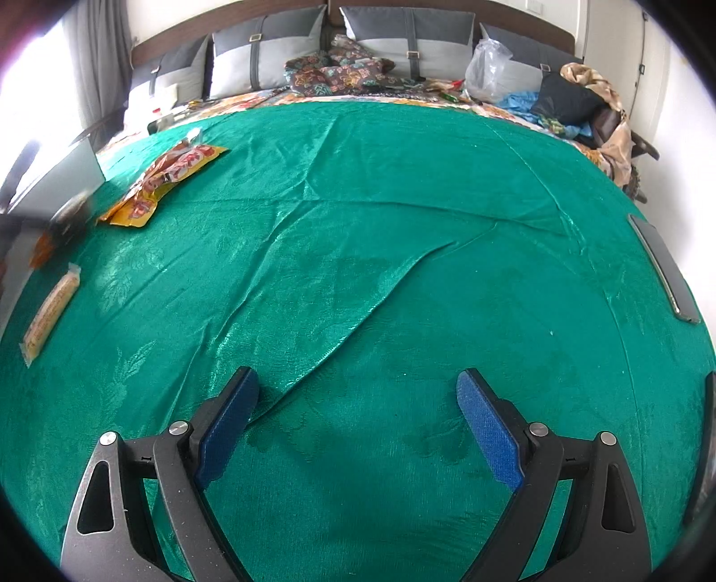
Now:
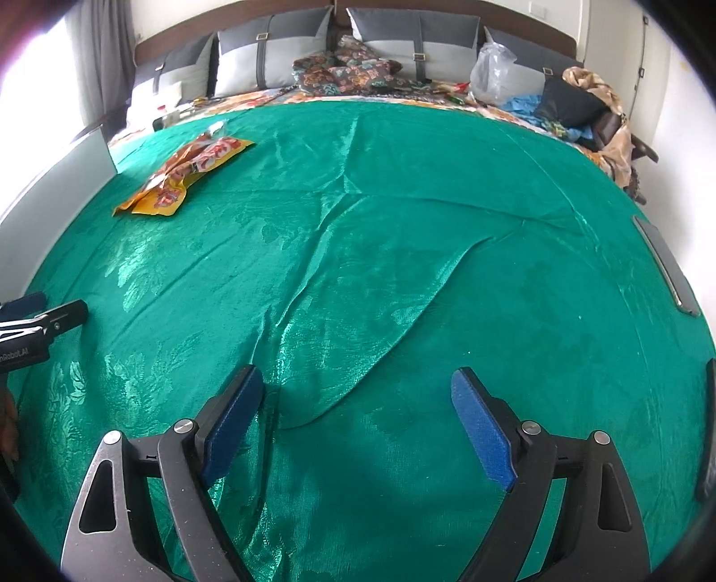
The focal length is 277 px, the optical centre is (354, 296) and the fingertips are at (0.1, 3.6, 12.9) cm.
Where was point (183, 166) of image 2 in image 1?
[156, 177]
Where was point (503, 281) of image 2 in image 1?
[457, 292]
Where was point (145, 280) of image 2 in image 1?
[114, 291]
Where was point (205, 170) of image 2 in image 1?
[178, 179]
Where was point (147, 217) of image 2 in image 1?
[122, 228]
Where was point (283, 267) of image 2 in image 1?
[228, 280]
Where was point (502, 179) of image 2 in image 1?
[477, 178]
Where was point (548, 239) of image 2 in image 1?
[523, 242]
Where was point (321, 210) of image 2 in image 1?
[275, 219]
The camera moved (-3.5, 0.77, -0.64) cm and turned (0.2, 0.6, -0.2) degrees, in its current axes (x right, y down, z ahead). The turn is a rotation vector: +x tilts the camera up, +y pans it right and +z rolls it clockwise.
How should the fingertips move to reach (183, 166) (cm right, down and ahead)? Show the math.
Match in image 1: (156, 177)
Lens distortion: too large to triangulate
Depth ≈ 22.0 cm
Right of the camera ≈ -17.5 cm
Down from the camera ≈ -13.2 cm
From the fingertips = (right, down, depth) − fingertips = (-17.5, -13.2, 22.0) − (0.1, 3.6, 12.9) = (-17.6, -16.8, 9.1) cm
If I closed now, would that point be between the fingertips? no
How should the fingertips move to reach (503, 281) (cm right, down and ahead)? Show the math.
Match in image 1: (457, 292)
Lens distortion: too large to triangulate
Depth ≈ 15.1 cm
Right of the camera ≈ 9.1 cm
Down from the camera ≈ -0.9 cm
From the fingertips = (right, down, depth) − fingertips = (9.1, -0.9, 15.1) − (0.1, 3.6, 12.9) = (9.0, -4.5, 2.2) cm
If I closed now, would that point be between the fingertips? no
